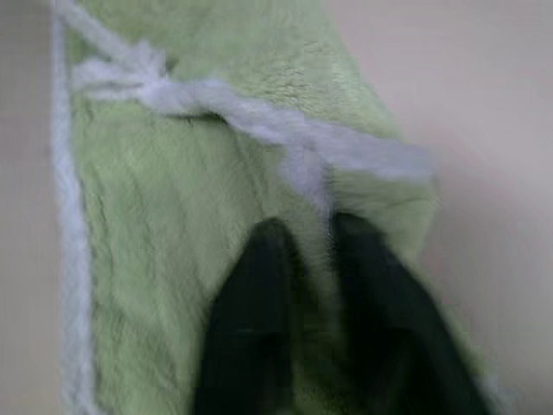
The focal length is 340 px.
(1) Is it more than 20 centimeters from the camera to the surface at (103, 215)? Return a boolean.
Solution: False
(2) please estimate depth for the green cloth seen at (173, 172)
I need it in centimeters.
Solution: About 10.7 centimeters.
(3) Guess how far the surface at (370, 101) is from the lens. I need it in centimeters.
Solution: About 11.0 centimeters.
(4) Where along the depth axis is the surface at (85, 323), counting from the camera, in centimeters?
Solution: About 8.2 centimeters.
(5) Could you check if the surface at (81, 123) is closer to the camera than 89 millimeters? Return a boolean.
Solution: False
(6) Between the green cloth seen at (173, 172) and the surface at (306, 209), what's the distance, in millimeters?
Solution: About 45 millimeters.
